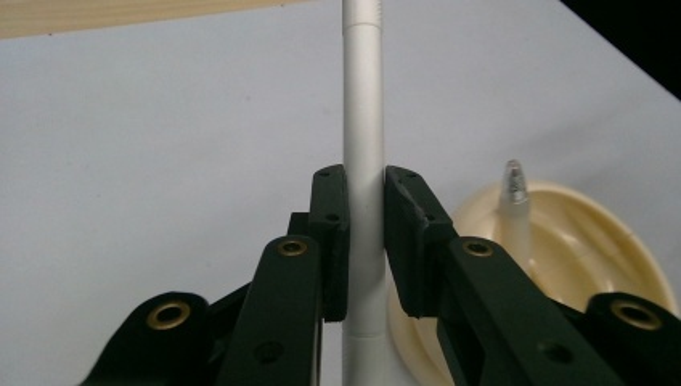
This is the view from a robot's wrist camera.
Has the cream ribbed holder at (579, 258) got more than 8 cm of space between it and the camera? Yes
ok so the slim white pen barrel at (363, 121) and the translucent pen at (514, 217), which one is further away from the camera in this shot translucent pen
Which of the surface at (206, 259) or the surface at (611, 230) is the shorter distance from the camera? surface at (611, 230)
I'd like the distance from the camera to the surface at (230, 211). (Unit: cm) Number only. 22.8
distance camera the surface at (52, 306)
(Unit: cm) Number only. 18.0
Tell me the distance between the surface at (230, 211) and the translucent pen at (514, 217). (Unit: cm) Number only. 16.7
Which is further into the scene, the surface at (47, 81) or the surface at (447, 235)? surface at (47, 81)
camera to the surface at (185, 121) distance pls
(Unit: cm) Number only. 25.6
